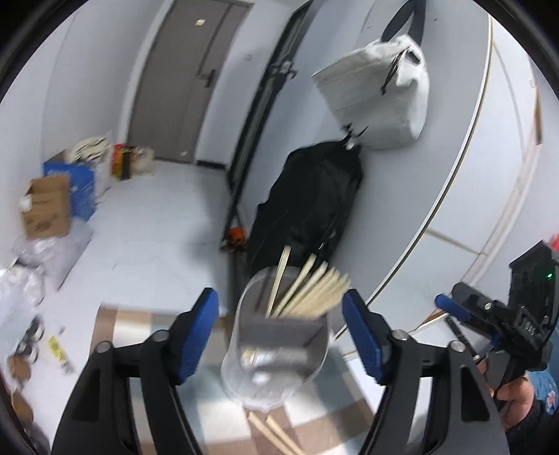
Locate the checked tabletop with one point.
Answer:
[335, 402]

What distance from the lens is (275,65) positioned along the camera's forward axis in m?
0.688

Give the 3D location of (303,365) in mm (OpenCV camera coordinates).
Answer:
(28, 143, 214)

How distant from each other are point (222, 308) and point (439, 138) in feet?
3.047

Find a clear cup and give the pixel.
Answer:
(276,350)

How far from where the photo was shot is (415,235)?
0.356 meters

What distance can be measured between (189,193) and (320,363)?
1.669 meters

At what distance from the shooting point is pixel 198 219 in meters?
1.337

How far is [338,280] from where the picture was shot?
0.778ft

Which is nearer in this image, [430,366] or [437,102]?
[430,366]

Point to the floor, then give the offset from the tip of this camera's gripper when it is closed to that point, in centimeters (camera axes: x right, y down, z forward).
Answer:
(157, 224), offset (-72.4, -12.4, 100.7)

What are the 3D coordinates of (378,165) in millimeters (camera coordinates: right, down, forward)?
(233, -173, 444)

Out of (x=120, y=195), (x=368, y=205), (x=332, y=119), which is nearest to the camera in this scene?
(x=368, y=205)

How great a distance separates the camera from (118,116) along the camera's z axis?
4.585 ft

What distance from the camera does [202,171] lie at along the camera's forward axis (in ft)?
6.937

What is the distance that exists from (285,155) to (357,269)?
665 mm

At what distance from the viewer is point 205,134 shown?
2.019 m

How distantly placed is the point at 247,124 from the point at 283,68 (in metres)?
1.281

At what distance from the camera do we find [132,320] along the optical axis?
0.271 m

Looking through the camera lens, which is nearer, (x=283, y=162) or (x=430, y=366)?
(x=430, y=366)
